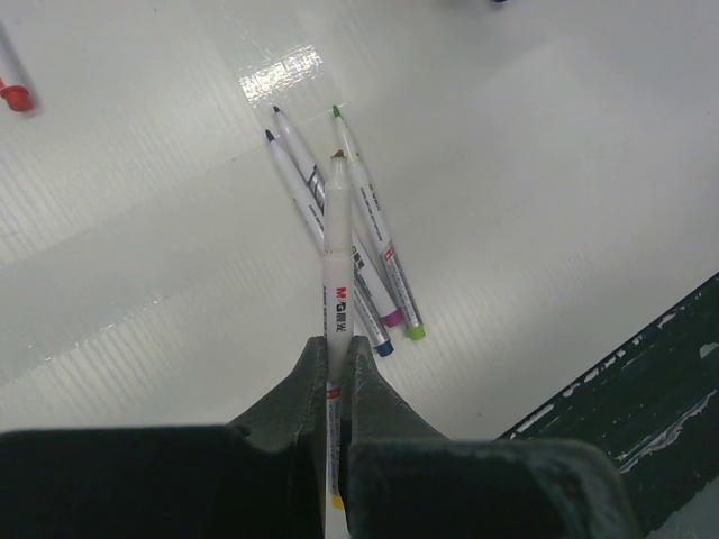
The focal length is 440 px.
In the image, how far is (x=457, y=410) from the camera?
252 mm

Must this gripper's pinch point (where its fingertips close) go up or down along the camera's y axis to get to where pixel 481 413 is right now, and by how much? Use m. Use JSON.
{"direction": "down", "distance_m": 0.058}

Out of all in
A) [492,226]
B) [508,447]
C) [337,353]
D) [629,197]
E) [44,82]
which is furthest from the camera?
[629,197]

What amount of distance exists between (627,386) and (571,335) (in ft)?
0.177

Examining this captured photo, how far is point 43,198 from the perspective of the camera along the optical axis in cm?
20.3

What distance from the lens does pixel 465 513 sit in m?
0.030

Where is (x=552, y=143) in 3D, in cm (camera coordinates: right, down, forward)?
(11.7, -8.2, 27.2)

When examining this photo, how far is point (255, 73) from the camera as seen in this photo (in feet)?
0.750

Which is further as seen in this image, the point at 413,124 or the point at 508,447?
the point at 413,124

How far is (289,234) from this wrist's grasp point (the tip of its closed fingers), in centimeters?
9.9

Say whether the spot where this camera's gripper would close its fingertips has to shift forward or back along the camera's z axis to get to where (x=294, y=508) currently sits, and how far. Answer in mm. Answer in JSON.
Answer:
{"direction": "back", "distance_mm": 91}

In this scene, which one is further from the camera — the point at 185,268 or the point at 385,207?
the point at 385,207

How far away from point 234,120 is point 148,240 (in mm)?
75

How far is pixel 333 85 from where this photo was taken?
239 mm

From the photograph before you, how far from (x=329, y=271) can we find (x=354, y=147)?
12.5 cm

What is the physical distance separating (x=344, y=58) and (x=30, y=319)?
0.205 metres

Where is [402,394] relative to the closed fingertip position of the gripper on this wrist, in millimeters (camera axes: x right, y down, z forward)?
(29, 43, 96)

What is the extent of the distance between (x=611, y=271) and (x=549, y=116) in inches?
4.21

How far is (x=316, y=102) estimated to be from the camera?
0.775ft

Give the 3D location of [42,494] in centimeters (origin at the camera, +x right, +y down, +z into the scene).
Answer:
(-2.3, 1.6, 3.1)

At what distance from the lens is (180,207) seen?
0.218 m

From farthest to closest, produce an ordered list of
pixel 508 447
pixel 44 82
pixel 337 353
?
pixel 44 82, pixel 337 353, pixel 508 447

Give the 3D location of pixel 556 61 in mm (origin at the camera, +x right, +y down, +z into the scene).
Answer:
(121, -135, 274)

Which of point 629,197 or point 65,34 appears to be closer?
point 65,34

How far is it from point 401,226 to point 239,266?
0.091 metres

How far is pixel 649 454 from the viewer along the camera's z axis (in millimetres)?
280

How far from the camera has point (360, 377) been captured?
105 millimetres
